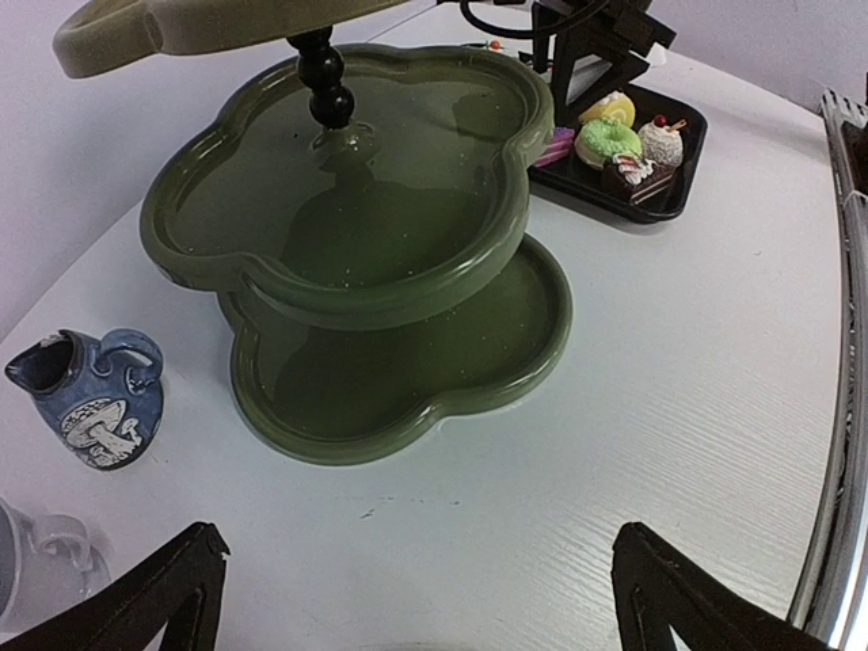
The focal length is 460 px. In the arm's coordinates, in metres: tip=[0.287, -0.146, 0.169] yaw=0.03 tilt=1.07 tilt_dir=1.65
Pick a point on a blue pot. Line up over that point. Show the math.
Blue pot: at (95, 392)
Where the gripper would land: (447, 586)
Gap right in the image ≈ -0.222 m
Gap up in the image ≈ 0.094 m
Image right, in the arm's axes = (cos(yaw), sin(yaw)) = (cos(0.03), sin(0.03)) = (1.000, 0.030)
Image up, in the arm's axes = (-sin(yaw), cos(yaw)) = (-0.030, 1.000)
Move = gap right × image right + gap up × image up = -0.222 × (1.000, 0.030) + 0.094 × (-0.030, 1.000) = (-0.225, 0.087) m
Target = tip + move = (0.287, -0.146) + (-0.225, 0.087) = (0.062, -0.059) m
Distance to move = √((-0.225)² + 0.087²) = 0.241 m
Lined up before the move (within 0.02 m)? 0.241 ≥ 0.02, so no
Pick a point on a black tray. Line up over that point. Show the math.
Black tray: at (567, 175)
Where the gripper would land: (447, 586)
Gap right in the image ≈ 0.126 m
Gap up in the image ≈ 0.339 m
Image right, in the arm's axes = (cos(yaw), sin(yaw)) = (cos(0.03), sin(0.03)) = (1.000, 0.030)
Image up, in the arm's axes = (-sin(yaw), cos(yaw)) = (-0.030, 1.000)
Move = gap right × image right + gap up × image up = 0.126 × (1.000, 0.030) + 0.339 × (-0.030, 1.000) = (0.116, 0.343) m
Target = tip + move = (0.287, -0.146) + (0.116, 0.343) = (0.403, 0.197) m
Distance to move = √(0.116² + 0.343²) = 0.362 m
Lined up before the move (within 0.02 m)? 0.362 ≥ 0.02, so no
